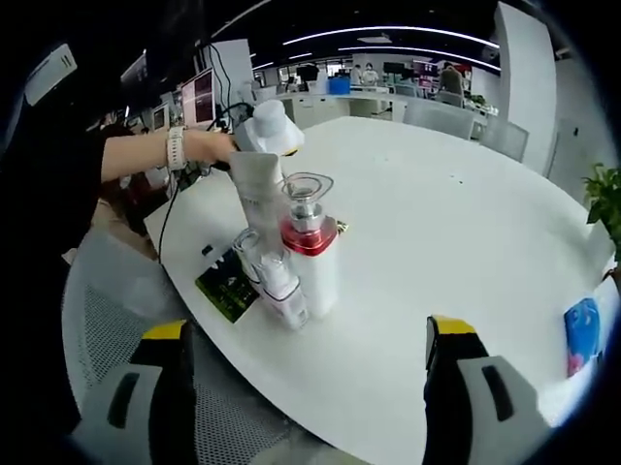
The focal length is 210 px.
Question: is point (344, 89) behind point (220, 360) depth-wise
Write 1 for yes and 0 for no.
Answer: 1

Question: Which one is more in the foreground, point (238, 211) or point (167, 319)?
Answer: point (167, 319)

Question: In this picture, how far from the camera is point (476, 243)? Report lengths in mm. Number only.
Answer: 270

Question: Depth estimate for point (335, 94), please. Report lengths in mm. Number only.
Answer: 2377

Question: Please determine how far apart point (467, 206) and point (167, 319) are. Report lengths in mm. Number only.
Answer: 601

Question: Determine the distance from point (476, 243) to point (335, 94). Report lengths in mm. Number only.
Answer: 2866

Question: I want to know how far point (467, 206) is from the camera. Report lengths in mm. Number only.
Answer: 344

